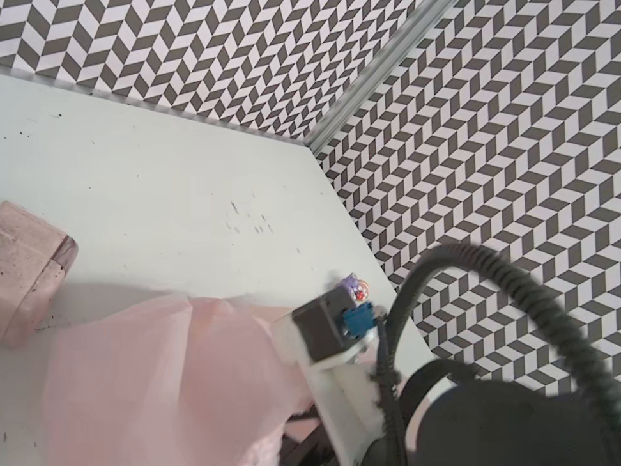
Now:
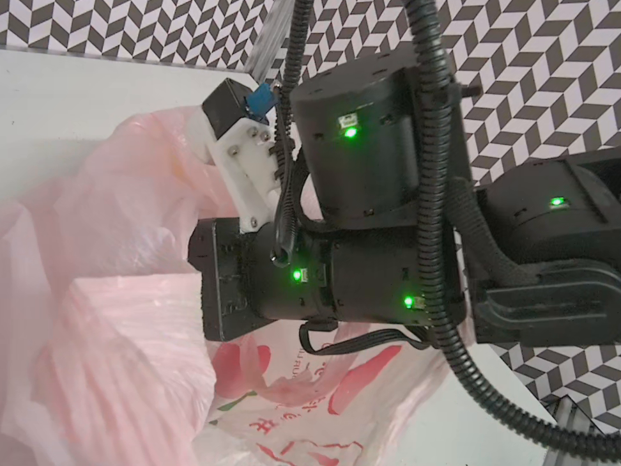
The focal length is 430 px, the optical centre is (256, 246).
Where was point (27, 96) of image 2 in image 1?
[146, 151]
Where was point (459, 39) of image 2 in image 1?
[501, 172]
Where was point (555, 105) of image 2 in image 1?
[573, 248]
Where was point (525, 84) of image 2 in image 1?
[551, 225]
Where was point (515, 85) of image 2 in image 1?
[542, 223]
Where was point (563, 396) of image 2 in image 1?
out of view
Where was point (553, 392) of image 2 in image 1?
out of view
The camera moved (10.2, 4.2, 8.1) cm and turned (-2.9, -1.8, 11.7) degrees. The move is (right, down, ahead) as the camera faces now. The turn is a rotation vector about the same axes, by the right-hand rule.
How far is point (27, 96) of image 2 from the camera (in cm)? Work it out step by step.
Same point in image 1: (146, 151)
Lens distortion: small, but non-square pixels can throw off triangulation
Depth by eye ≈ 46.1 cm
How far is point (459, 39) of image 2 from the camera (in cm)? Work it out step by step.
Same point in image 1: (501, 172)
Lens distortion: small, but non-square pixels can throw off triangulation
Depth by eye ≈ 61.0 cm
